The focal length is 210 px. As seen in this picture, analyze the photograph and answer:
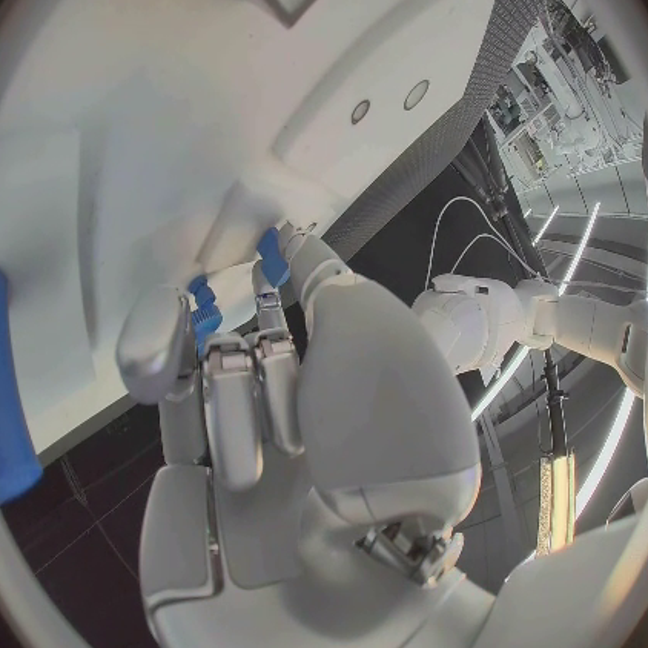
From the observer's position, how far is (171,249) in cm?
8.1

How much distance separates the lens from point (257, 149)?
7.4 centimetres

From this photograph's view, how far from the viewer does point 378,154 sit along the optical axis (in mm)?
146

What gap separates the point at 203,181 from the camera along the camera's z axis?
0.067m

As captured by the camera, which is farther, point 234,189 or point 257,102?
point 234,189

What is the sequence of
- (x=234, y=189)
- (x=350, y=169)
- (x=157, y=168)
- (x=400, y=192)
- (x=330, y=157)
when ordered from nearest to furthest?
(x=157, y=168), (x=234, y=189), (x=330, y=157), (x=350, y=169), (x=400, y=192)

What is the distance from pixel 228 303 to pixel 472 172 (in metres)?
0.771

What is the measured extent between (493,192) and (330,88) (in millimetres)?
719

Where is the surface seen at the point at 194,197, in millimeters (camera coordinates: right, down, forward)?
(-54, -42, 69)

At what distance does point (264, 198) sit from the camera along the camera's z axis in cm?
10.0

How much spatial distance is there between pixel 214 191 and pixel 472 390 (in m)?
1.389

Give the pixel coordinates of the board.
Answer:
[142, 66]

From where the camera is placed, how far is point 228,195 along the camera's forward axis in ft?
0.276

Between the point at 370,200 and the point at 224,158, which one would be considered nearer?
the point at 224,158

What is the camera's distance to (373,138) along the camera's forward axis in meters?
0.117

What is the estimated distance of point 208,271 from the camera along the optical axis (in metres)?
0.112

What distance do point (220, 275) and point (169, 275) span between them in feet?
0.163

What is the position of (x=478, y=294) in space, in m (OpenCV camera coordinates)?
(0.204, -0.029, 0.229)
